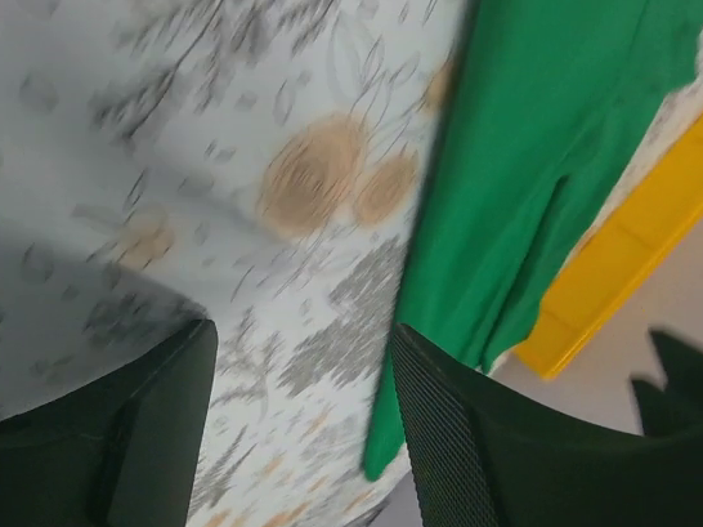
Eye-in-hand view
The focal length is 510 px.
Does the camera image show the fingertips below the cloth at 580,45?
Yes.
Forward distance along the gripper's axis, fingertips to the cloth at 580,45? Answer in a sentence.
Looking down the gripper's axis, the fingertips are behind the cloth at 580,45 by 8.7 cm.
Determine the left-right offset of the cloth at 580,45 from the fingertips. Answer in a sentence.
Measured sideways from the fingers, the position of the cloth at 580,45 is 9.5 cm right.
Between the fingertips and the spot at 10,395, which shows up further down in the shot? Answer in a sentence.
The spot at 10,395 is further down in the shot.
